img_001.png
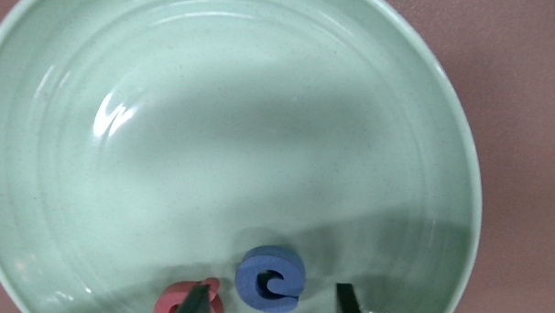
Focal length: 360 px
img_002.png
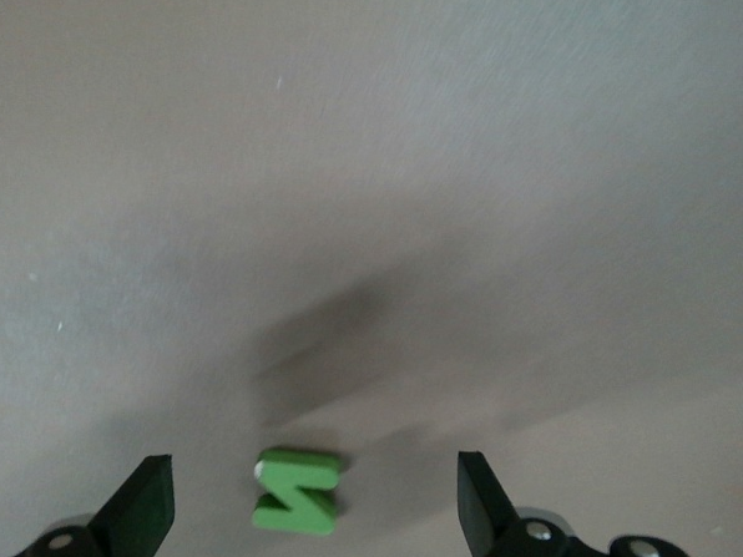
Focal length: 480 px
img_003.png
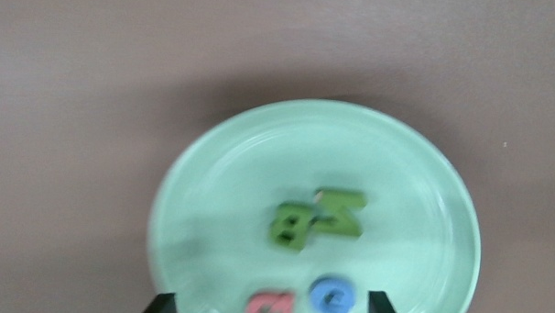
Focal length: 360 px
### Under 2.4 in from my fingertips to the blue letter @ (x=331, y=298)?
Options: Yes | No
No

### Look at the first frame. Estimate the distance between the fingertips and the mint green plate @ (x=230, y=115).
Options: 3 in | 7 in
3 in

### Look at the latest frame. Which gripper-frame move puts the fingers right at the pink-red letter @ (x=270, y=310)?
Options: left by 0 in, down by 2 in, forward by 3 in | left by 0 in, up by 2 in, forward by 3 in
left by 0 in, down by 2 in, forward by 3 in

